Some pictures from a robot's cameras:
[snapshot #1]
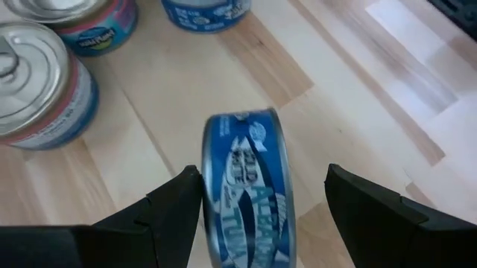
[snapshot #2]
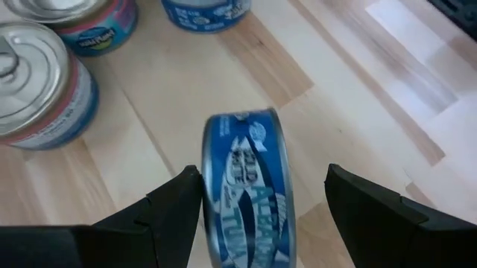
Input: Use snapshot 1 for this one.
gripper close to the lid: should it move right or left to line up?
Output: left
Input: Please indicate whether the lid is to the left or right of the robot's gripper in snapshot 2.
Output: left
